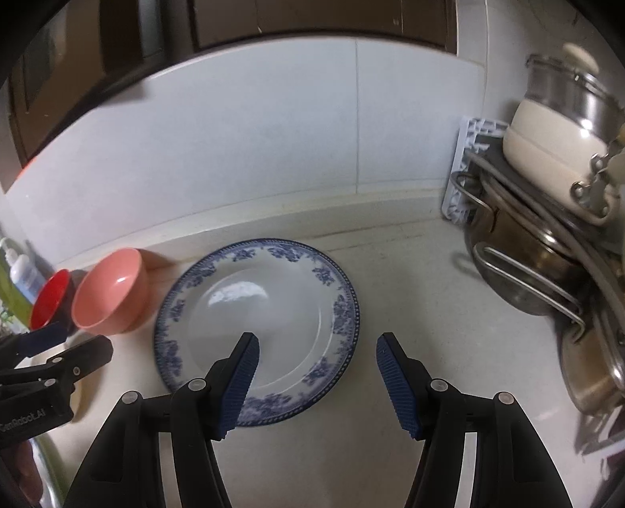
What is the distance between the camera and the surface at (x=160, y=213)?
27.1 centimeters
I'm wondering how far the surface at (x=308, y=438) is from the surface at (x=160, y=213).
30.0 centimeters
depth check: the surface at (x=410, y=116) beyond the surface at (x=253, y=449)?
yes
Is the camera more than 20 centimeters away from the surface at (x=375, y=250)?
yes
